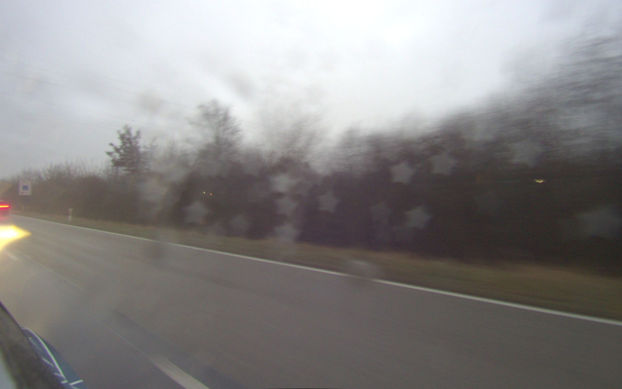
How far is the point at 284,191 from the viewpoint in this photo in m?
14.1

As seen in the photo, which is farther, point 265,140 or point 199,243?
point 265,140

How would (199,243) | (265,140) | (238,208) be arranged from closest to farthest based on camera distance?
(199,243) < (238,208) < (265,140)

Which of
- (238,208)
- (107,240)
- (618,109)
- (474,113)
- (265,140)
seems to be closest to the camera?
(618,109)

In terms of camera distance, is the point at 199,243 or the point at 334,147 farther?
the point at 334,147

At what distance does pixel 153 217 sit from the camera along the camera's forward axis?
845 inches

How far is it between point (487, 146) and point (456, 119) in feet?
4.05

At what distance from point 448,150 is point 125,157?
25104 millimetres

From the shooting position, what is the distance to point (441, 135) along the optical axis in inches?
402

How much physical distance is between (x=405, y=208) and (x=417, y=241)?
3.78 ft

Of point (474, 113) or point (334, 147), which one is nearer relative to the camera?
point (474, 113)

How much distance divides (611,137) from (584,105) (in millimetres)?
1708

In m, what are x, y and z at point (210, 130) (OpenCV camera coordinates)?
(-6.67, -4.23, 22.41)

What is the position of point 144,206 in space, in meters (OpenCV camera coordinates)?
(-12.04, 0.95, 24.05)

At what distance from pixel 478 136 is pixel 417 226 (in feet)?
10.8

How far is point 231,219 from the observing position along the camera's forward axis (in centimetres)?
1641

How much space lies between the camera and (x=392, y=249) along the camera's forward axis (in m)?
10.2

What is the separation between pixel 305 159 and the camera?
15.4m

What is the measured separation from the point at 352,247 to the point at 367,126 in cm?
495

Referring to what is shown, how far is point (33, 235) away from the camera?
1435 centimetres

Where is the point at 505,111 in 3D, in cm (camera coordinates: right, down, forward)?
(574, -228, 932)

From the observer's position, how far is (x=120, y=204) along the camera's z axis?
27.8 metres

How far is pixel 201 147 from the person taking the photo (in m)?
21.6
